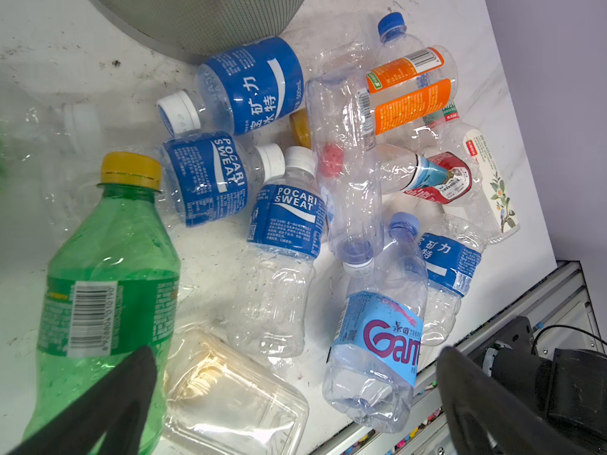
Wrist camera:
Which of the two, the light blue label @ (451, 260) or the green soda bottle @ (113, 269), is further from the camera?
Answer:
the light blue label
How far is it from the yellow cap @ (130, 169) over to the light blue label @ (451, 260), in cm?
Answer:
about 30 cm
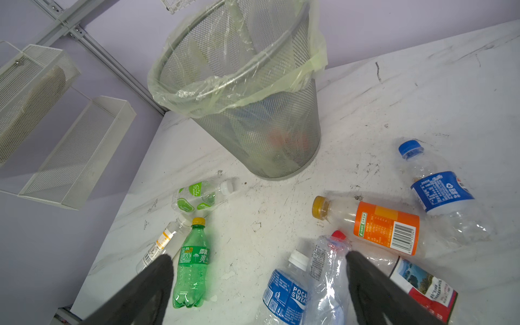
Which of the two, the green soda bottle @ (190, 285) or the blue-capped bottle @ (459, 218), is further from the camera?
Answer:
the green soda bottle
How far is it from the green soda bottle @ (190, 285) over to the blue-capped bottle @ (459, 218), in cm?
Answer:
about 44 cm
